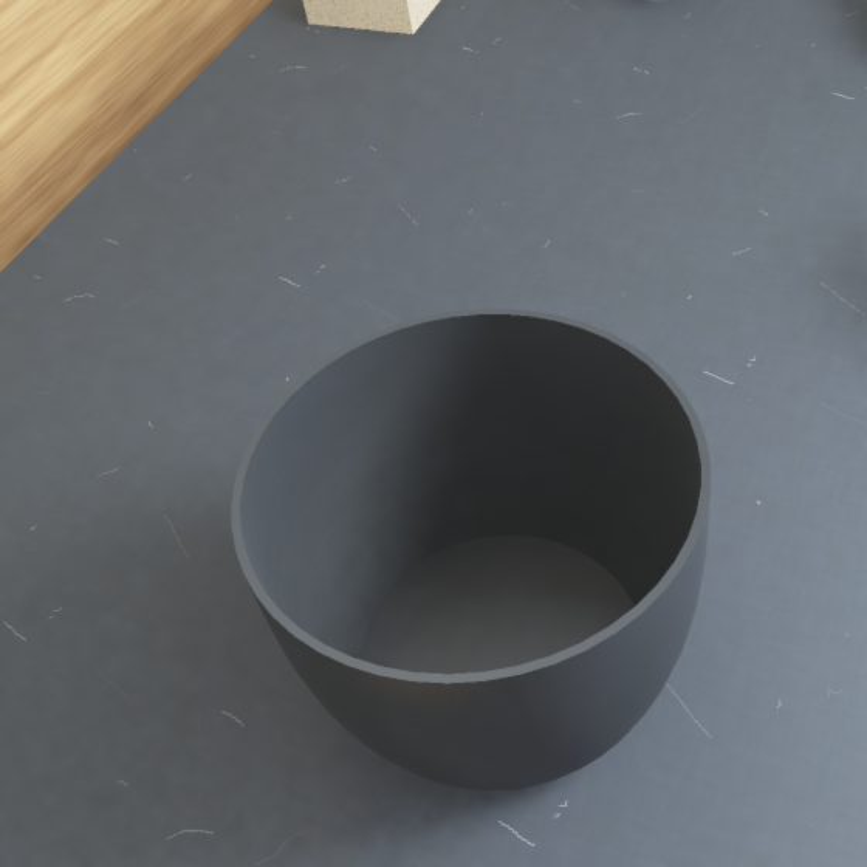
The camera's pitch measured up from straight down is 43°.
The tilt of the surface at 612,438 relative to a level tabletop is 83°.
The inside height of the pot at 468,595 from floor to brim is 8.8 cm.
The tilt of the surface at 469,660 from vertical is 90°.
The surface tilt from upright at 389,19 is 0°.
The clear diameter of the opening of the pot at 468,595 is 12.1 cm.
